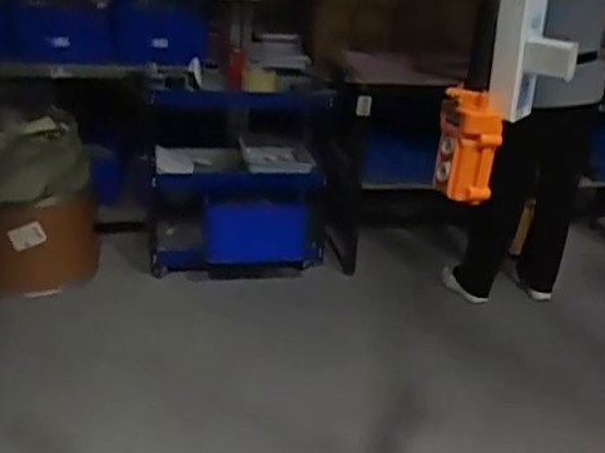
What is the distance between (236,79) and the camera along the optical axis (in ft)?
8.971

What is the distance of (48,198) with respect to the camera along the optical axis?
7.394 feet

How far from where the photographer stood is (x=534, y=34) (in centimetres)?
70.2

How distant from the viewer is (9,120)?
8.087 ft

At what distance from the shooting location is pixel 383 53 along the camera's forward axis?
7.982ft

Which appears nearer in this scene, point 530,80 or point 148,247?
point 530,80

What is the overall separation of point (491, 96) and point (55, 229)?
1901 millimetres

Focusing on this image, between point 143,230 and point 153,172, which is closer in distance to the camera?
point 153,172

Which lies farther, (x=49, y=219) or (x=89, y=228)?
(x=89, y=228)

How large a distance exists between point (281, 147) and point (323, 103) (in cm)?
22.1

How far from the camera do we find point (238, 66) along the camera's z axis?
8.928ft

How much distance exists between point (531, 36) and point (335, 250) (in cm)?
196.3

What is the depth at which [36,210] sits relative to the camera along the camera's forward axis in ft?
7.540

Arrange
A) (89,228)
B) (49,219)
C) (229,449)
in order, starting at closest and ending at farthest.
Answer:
(229,449) < (49,219) < (89,228)

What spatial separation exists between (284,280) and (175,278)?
37.3 centimetres

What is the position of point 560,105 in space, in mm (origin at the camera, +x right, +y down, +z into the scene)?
(748, -351, 2148)

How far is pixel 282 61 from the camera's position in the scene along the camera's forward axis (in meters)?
2.636

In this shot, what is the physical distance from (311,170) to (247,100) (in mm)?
313

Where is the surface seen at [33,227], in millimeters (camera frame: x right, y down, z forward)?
(-818, 2, 2324)

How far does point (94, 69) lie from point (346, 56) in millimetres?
825

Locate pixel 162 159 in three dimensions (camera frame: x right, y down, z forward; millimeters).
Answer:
(-455, -218, 2464)

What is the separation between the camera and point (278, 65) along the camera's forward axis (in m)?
2.638

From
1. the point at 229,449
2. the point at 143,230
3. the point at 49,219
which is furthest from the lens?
the point at 143,230
